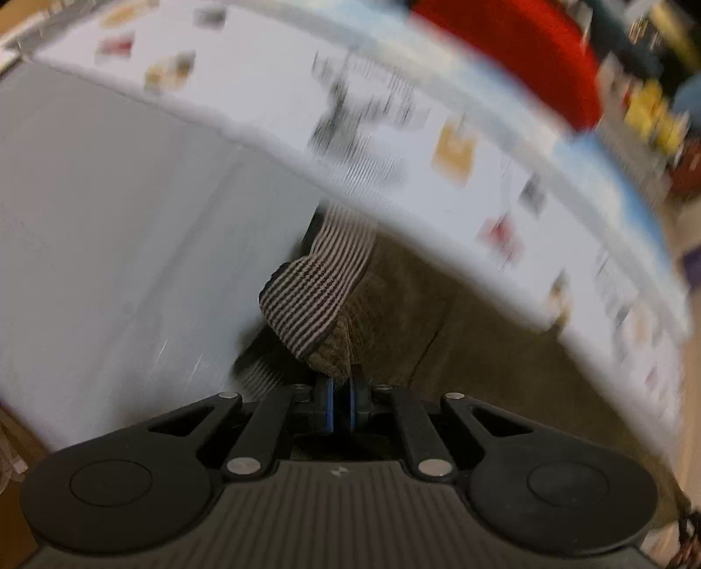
The surface at 341,132 lies at roughly 0.343 meters from the camera.
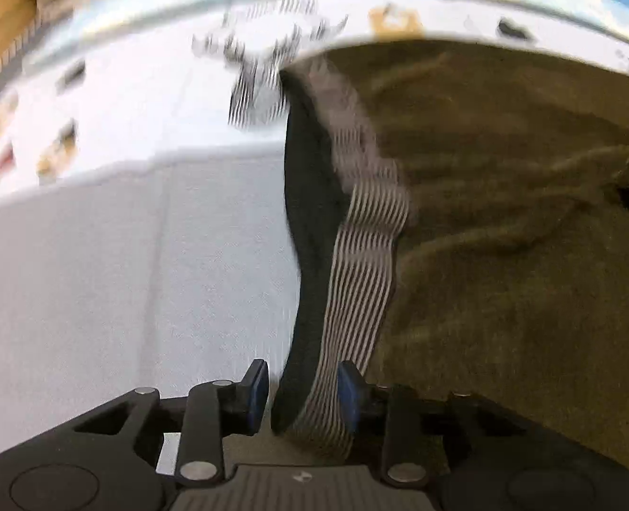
The surface at 58,108 lies at roughly 0.351 meters from the camera.
